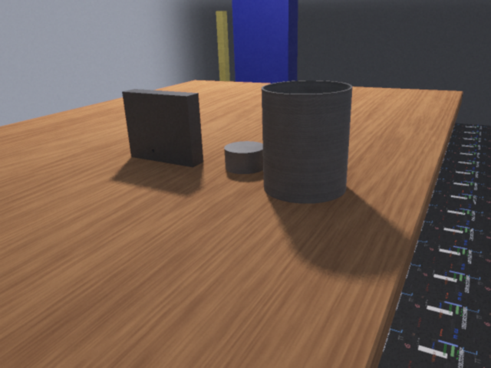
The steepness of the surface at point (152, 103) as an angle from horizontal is 90°.
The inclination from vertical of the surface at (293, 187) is 0°.
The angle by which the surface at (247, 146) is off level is 0°.
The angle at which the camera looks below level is 21°.
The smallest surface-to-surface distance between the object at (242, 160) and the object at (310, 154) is 2.8 centimetres.
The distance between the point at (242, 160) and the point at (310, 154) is 12.1 centimetres.
